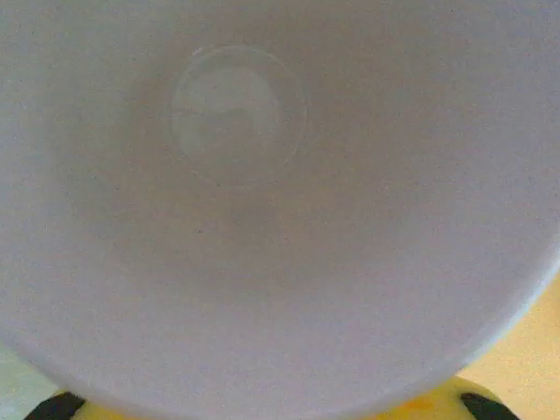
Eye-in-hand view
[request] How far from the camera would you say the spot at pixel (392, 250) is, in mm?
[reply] 69mm
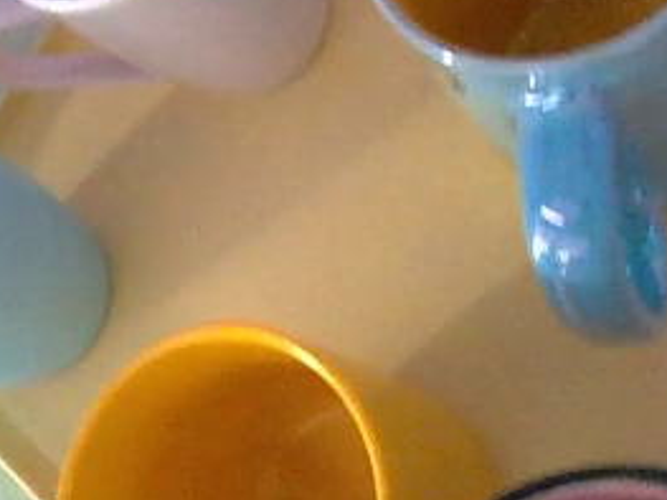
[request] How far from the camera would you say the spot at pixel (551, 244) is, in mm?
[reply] 198mm
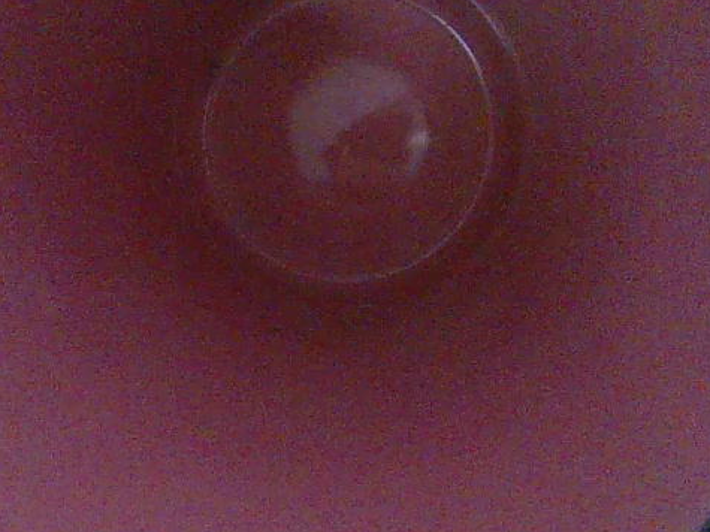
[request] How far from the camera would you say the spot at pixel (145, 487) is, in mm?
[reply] 65mm
